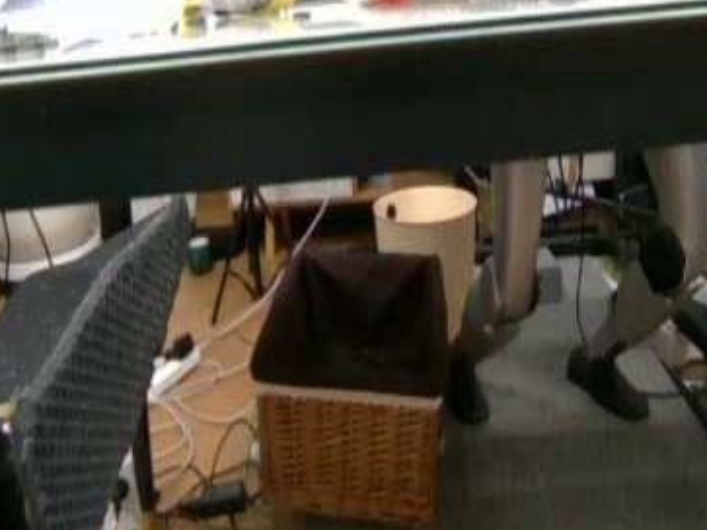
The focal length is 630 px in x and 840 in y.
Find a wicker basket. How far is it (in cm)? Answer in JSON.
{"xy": [345, 454], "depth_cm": 104.0}
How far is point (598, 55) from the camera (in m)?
0.25
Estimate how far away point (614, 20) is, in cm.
24.5
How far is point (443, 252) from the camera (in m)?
1.42
